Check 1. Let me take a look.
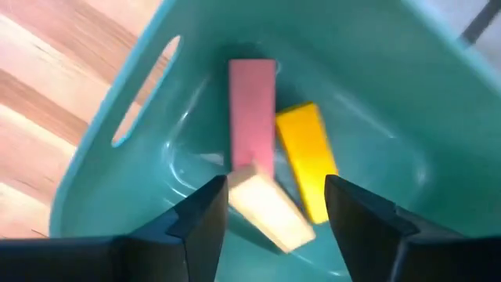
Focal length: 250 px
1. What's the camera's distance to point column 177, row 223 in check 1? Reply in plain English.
As far as I can tell, point column 177, row 223 in check 1 is 6.5 cm from the camera.
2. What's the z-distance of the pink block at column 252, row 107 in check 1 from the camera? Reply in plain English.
As far as I can tell, the pink block at column 252, row 107 in check 1 is 13.1 cm from the camera.
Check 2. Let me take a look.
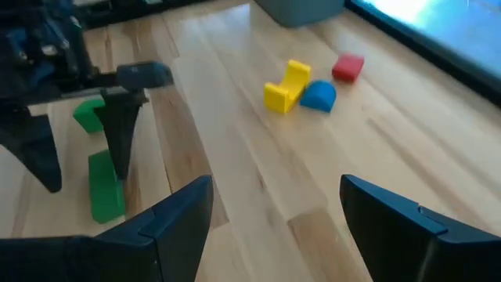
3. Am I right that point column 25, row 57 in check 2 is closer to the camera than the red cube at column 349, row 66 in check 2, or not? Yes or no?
Yes.
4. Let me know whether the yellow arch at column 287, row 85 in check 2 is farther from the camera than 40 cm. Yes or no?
No.
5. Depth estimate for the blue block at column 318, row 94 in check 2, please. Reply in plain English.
The estimated depth of the blue block at column 318, row 94 in check 2 from the camera is 28.8 cm.
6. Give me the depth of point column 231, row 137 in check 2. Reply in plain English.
As far as I can tell, point column 231, row 137 in check 2 is 28.2 cm from the camera.
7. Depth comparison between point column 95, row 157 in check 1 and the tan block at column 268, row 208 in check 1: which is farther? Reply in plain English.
Of point column 95, row 157 in check 1 and the tan block at column 268, row 208 in check 1, the more distant from the viewpoint is the tan block at column 268, row 208 in check 1.
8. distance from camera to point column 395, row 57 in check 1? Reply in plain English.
Seen from the camera, point column 395, row 57 in check 1 lies at a depth of 10.7 cm.
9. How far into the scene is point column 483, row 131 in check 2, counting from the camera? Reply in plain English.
Along the camera's viewing axis, point column 483, row 131 in check 2 is 26.6 cm out.
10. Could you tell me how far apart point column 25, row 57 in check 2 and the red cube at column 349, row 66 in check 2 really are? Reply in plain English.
Measured point to point, point column 25, row 57 in check 2 and the red cube at column 349, row 66 in check 2 are 30.7 cm apart.
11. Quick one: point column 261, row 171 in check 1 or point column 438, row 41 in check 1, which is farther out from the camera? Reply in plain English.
Ranking point column 438, row 41 in check 1 and point column 261, row 171 in check 1 by depth, the farther comes out as point column 261, row 171 in check 1.
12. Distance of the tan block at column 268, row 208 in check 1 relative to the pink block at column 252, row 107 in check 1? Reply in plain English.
From the pink block at column 252, row 107 in check 1 to the tan block at column 268, row 208 in check 1 it is 5.4 cm.
